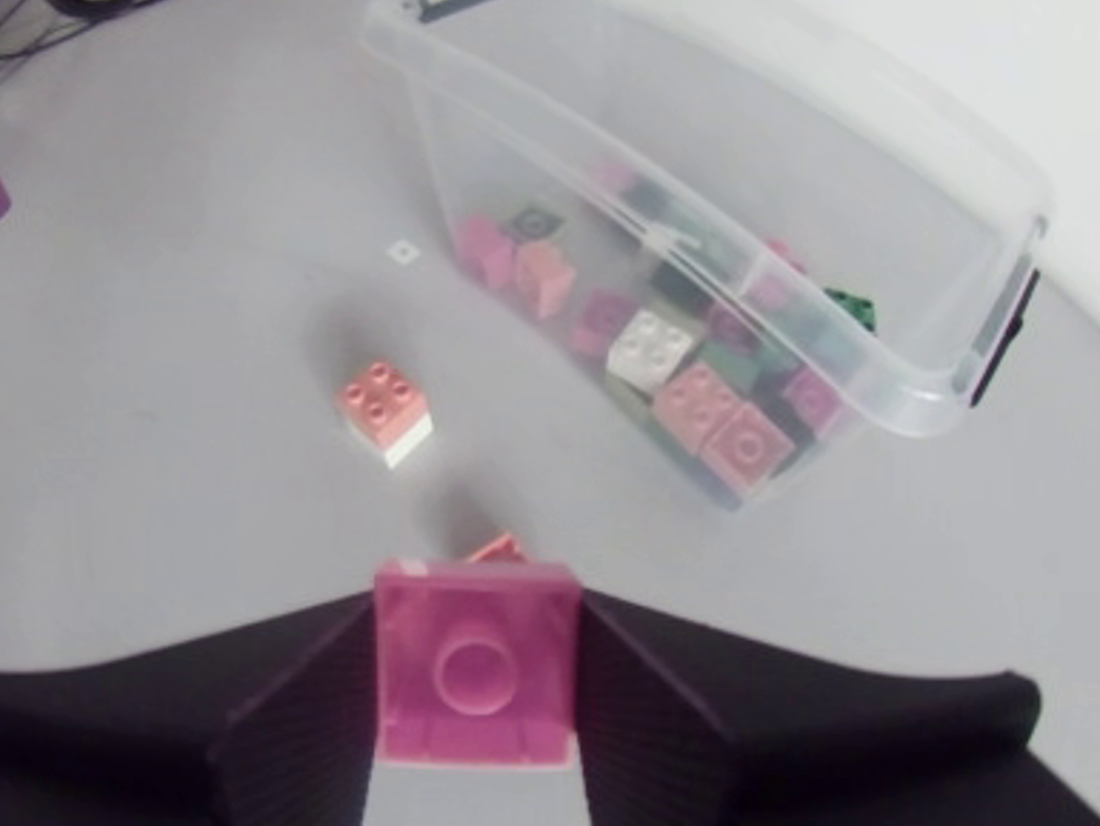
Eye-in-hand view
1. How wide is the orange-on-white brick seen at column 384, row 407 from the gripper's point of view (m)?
0.046 m
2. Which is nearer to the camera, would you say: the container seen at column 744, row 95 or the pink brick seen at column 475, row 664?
Should be the pink brick.
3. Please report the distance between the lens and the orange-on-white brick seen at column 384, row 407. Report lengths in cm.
It's about 30.6 cm away.
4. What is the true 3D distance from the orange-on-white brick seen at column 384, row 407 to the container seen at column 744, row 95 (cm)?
It comes to 25.6 cm.
